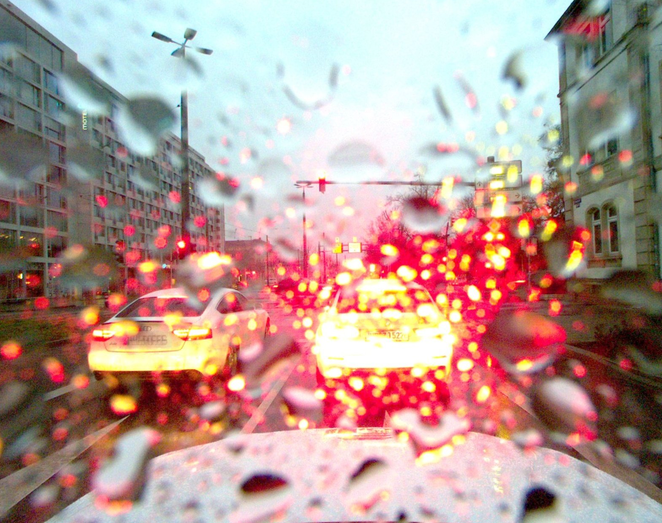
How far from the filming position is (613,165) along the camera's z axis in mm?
14588

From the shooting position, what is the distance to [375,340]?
4972 millimetres

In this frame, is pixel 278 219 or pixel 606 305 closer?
pixel 606 305

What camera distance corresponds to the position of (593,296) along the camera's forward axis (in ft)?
52.7

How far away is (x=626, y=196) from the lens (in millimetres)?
13929

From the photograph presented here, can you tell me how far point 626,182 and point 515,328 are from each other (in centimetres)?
801

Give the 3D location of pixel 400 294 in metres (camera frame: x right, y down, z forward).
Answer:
(0.86, 0.40, 4.98)

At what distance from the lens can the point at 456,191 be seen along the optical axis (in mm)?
16372

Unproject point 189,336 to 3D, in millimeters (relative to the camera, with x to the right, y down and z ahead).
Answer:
(-1737, 914, 5138)

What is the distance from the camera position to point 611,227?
1517cm

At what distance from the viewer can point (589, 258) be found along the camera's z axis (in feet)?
53.1

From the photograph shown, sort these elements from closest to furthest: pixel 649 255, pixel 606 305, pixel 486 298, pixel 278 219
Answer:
1. pixel 486 298
2. pixel 649 255
3. pixel 606 305
4. pixel 278 219

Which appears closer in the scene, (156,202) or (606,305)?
(606,305)

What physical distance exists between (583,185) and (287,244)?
36488 millimetres

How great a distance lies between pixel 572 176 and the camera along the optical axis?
17.5 metres

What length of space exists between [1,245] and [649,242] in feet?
93.7

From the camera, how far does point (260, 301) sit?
7954mm

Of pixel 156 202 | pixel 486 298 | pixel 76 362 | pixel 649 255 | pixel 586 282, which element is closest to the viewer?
pixel 486 298

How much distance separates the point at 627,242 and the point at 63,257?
68355 millimetres

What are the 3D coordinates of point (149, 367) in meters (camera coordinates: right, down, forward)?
(-2.26, 1.32, 5.25)

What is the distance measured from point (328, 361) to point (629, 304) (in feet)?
44.9

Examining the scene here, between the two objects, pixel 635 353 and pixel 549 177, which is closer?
pixel 635 353

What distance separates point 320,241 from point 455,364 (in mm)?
65271
